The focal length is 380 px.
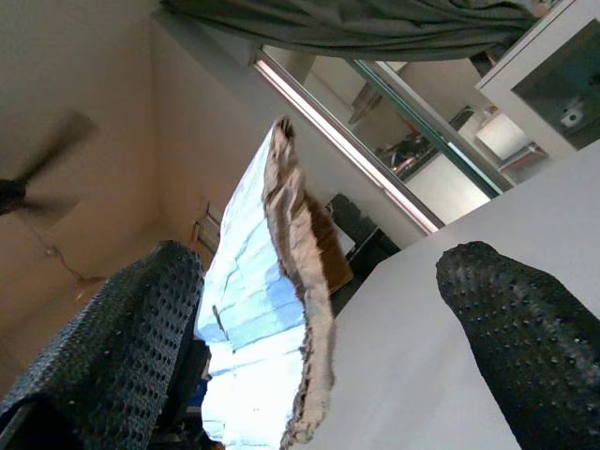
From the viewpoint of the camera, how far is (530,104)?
0.982m

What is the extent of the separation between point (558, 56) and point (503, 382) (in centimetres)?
108.4

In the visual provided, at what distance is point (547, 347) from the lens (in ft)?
0.215

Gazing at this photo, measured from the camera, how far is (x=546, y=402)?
66 mm

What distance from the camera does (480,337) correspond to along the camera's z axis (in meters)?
0.085

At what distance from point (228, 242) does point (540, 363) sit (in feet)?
0.404

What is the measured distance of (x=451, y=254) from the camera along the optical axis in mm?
100

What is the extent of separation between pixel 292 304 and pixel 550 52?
1058 mm

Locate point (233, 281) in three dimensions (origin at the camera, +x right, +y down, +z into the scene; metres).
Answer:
(-0.027, 0.025, 0.151)

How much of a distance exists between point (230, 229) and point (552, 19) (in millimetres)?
1015

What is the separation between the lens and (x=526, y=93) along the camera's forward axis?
98.2cm

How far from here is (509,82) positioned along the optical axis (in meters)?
0.968

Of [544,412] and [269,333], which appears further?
[269,333]

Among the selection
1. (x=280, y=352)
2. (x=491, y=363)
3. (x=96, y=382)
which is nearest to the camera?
(x=96, y=382)

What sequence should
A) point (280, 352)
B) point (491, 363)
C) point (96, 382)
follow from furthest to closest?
1. point (280, 352)
2. point (491, 363)
3. point (96, 382)

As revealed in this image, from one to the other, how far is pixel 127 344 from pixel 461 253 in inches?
3.08

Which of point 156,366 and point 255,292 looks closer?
point 156,366

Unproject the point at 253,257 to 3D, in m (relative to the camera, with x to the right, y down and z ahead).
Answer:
(-0.017, 0.014, 0.141)

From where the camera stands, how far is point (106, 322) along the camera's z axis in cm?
6.5

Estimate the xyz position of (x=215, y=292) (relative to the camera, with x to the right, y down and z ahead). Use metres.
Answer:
(-0.036, 0.031, 0.161)

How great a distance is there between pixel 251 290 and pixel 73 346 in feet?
0.274

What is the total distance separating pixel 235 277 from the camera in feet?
0.492
